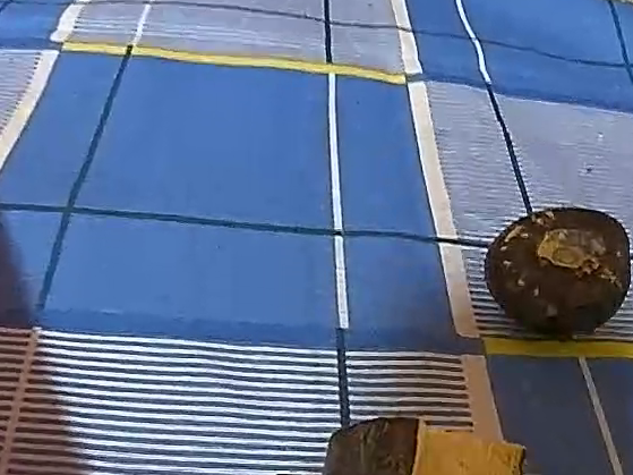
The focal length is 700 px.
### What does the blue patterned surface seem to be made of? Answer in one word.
Fabric

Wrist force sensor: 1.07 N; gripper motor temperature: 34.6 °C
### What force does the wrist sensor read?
1.07 N

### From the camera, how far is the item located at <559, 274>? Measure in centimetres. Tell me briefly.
Roughly 21.9 cm.

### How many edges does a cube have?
A cube has twelve edges.

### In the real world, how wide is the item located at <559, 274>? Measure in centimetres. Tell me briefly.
4.9 cm wide.

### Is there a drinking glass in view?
No, there is no drinking glass in view.

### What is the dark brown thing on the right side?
It is a rounded, dark brown object with a rough surface and a lighter tan patch on top.

